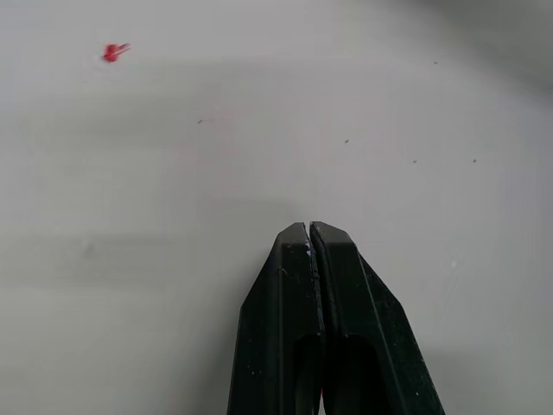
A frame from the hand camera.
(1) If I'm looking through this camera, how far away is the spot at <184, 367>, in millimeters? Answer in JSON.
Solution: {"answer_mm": 83}
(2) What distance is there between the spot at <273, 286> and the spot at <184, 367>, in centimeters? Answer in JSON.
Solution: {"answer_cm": 3.6}
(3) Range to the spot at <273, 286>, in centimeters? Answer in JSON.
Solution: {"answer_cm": 6.7}
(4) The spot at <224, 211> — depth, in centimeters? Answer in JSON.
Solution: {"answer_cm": 10.8}
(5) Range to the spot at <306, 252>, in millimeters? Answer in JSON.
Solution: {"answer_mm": 74}
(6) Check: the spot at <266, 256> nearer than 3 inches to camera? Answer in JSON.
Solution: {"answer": false}
